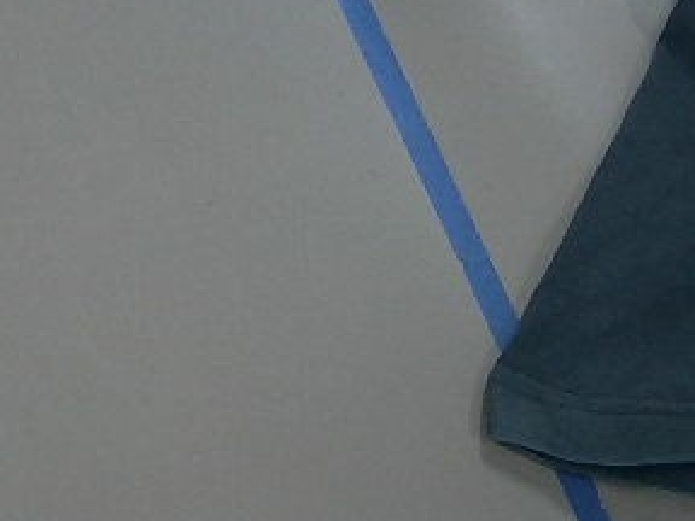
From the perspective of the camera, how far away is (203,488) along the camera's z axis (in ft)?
1.090

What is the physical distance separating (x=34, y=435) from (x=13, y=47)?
0.130 meters

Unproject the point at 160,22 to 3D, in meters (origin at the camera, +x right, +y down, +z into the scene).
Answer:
(-0.063, -0.079, 0.384)

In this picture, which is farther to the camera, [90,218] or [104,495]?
[90,218]

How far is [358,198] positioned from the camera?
0.369 m

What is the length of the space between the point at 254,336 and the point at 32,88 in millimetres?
110

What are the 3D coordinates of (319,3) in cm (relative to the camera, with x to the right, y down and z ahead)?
(-0.9, -8.8, 39.3)

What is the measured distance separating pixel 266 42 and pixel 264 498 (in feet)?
0.505

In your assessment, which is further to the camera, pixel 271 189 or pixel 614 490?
pixel 271 189

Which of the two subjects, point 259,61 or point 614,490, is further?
point 259,61

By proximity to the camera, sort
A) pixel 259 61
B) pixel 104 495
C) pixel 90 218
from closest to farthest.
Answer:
pixel 104 495 → pixel 90 218 → pixel 259 61

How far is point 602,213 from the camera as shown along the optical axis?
374 mm

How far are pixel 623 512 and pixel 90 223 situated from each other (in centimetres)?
19.0

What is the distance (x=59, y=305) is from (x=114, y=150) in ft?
0.179

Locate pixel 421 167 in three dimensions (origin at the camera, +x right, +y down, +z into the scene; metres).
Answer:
(0.024, -0.031, 0.376)

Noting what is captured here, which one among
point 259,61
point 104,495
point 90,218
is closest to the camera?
point 104,495

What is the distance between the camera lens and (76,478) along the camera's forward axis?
330mm

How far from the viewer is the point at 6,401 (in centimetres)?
33.6

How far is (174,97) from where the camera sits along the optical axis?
37.5 cm

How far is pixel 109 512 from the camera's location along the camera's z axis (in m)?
0.327

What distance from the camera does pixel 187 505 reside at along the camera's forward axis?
0.330 metres

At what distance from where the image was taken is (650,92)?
39.2 cm
